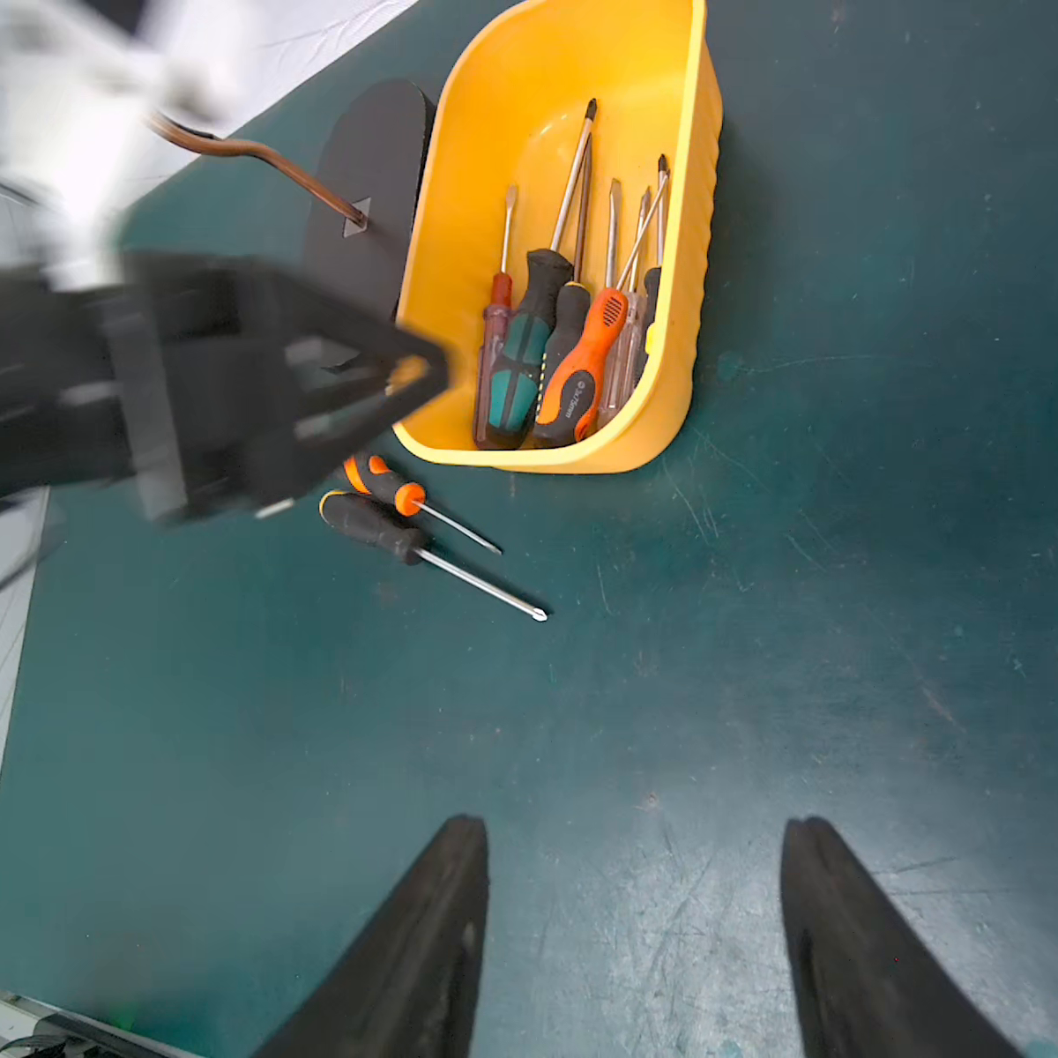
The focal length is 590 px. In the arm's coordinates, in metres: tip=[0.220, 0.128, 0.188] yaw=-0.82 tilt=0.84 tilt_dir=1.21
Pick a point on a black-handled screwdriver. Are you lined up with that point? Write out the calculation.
Black-handled screwdriver: pixel (368, 527)
Spot straight below the gripper: (803, 760)
Offset right in the image ≈ -0.250 m
Offset up in the image ≈ 0.118 m
Image right, in the arm's axes = (cos(yaw), sin(yaw)) = (cos(-0.82), sin(-0.82)) = (0.682, -0.731)
Image up, in the arm's axes = (-sin(yaw), cos(yaw)) = (0.731, 0.682)
Move = offset right × image right + offset up × image up = -0.250 × (0.682, -0.731) + 0.118 × (0.731, 0.682) = (-0.084, 0.263) m
Goal = tip + move = (0.220, 0.128) + (-0.084, 0.263) = (0.136, 0.391) m
Distance to move = √((-0.084)² + 0.263²) = 0.276 m
Lined up (within 0.02 m)? 0.276 ≥ 0.02, so no
